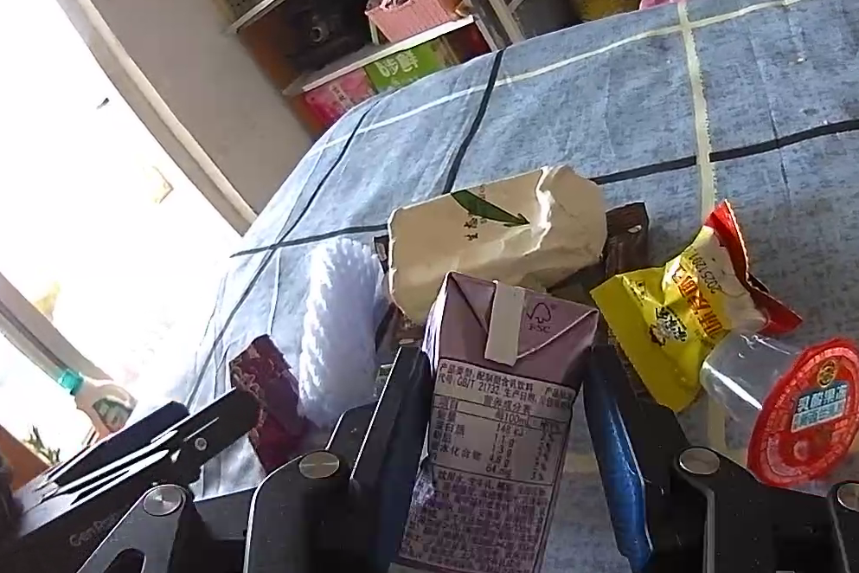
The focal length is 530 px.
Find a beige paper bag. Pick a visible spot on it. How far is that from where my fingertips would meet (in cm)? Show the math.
Where the fingertips would meet: pixel (507, 377), depth ≈ 12.9 cm
Beige paper bag: pixel (498, 229), depth ≈ 22.3 cm
Forward = object depth - fingertip depth = 22.3 - 12.9 = 9.4 cm
Right of the fingertips ≈ -0.3 cm
Down from the fingertips ≈ -3.7 cm
Distance = sqrt(forward^2 + right^2 + down^2) = sqrt(9.4^2 + (-0.3)^2 + (-3.7)^2) = 10.1 cm
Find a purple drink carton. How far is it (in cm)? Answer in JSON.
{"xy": [498, 428], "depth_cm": 10.6}
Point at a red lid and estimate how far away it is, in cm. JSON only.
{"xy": [805, 411], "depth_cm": 11.8}
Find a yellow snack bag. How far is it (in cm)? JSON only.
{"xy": [680, 325], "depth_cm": 16.6}
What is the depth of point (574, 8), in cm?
130.3
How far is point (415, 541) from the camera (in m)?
0.097
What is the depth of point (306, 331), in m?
0.244
